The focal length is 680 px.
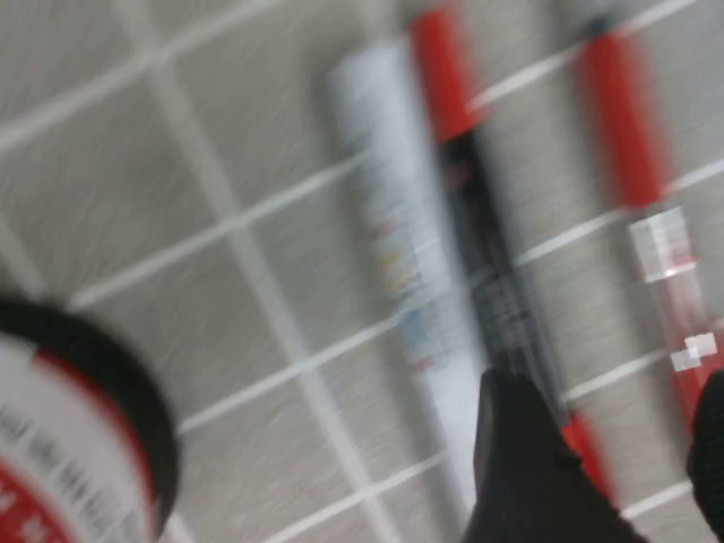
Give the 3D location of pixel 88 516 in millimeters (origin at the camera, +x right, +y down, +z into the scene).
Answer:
(-46, 41, 120)

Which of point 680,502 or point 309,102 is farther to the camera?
point 680,502

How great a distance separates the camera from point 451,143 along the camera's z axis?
15.1 cm

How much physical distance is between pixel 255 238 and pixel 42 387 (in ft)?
0.182

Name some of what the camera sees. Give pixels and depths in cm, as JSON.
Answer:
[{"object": "pen", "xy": [402, 272], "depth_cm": 15.2}]

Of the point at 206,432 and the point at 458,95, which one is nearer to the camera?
the point at 458,95

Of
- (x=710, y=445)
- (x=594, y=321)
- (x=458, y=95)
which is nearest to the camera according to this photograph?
(x=710, y=445)

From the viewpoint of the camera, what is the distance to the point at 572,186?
0.160 m

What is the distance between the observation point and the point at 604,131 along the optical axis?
157 mm

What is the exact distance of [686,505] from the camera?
0.594 ft

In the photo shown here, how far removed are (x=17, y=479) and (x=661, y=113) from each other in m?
0.150

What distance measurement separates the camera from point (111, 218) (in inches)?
6.16

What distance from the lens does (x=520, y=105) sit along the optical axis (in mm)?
155

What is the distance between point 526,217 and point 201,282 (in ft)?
0.256

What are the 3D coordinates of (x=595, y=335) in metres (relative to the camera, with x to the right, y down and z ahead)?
(0.059, 0.013, 0.169)

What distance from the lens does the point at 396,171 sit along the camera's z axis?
0.148 metres

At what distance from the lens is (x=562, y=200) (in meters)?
0.161

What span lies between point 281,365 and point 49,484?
0.206ft
